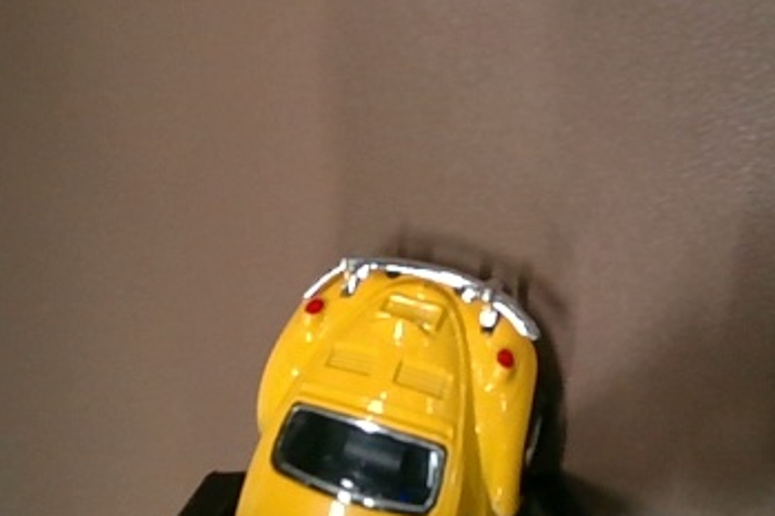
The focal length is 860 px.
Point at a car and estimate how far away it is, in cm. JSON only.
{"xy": [394, 474], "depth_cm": 12.3}
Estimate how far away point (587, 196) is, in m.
0.139
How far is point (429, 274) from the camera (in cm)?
14.0
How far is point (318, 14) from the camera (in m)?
0.157
